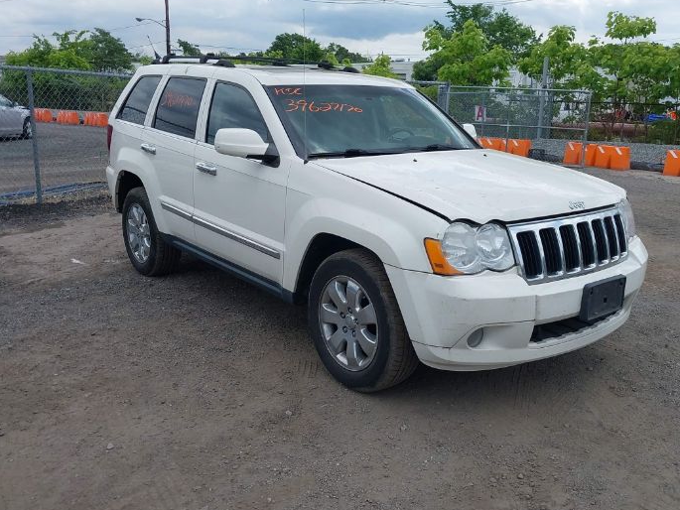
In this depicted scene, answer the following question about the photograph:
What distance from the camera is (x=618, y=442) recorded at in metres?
3.55

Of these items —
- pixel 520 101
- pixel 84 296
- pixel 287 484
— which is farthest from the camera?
pixel 520 101

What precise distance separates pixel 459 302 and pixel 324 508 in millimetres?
1147

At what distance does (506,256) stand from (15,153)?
14509mm

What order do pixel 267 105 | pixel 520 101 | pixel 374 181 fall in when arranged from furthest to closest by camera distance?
pixel 520 101
pixel 267 105
pixel 374 181

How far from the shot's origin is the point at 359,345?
3.93m

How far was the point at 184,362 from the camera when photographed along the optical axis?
14.8ft

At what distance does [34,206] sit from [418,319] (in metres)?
7.63

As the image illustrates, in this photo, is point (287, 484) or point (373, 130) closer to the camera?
point (287, 484)

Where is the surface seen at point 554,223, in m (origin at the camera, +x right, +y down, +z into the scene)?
(1.16, -0.17, 3.63)

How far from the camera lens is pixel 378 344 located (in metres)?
3.74

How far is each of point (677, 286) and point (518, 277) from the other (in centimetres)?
354

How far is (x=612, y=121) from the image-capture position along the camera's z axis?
71.3 feet

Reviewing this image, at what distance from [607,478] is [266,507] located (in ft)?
5.30

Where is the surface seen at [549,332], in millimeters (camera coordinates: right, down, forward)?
(1147, 426, 3683)

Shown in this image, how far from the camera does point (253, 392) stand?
4.12 meters

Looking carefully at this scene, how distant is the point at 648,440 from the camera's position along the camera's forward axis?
11.7 ft

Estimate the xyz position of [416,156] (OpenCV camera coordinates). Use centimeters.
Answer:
(51, -66, 449)

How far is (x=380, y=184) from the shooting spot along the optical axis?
375 cm

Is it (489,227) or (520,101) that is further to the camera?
(520,101)

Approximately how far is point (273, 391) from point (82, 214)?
6.13 m

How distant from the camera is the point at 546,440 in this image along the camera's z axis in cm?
358

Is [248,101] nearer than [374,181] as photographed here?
No
